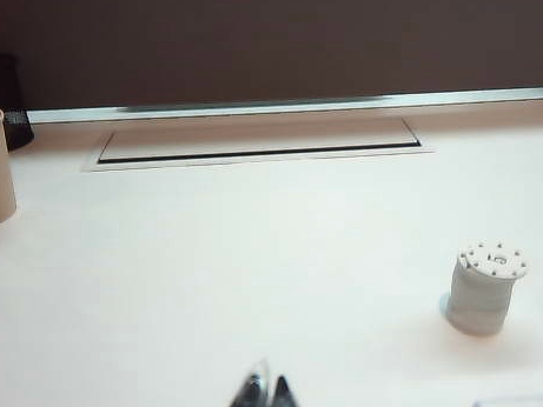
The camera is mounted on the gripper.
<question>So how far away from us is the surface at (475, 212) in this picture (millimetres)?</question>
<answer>486 mm, roughly.</answer>
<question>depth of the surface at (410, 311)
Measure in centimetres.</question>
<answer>It's roughly 37.5 cm from the lens.</answer>
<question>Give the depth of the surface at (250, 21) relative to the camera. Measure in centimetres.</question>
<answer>Its depth is about 66.1 cm.</answer>
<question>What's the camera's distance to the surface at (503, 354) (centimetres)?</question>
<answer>Its depth is about 33.5 cm.</answer>
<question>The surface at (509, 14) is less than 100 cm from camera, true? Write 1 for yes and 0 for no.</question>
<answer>1</answer>
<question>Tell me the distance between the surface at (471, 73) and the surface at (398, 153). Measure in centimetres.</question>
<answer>Roughly 19.9 cm in a straight line.</answer>
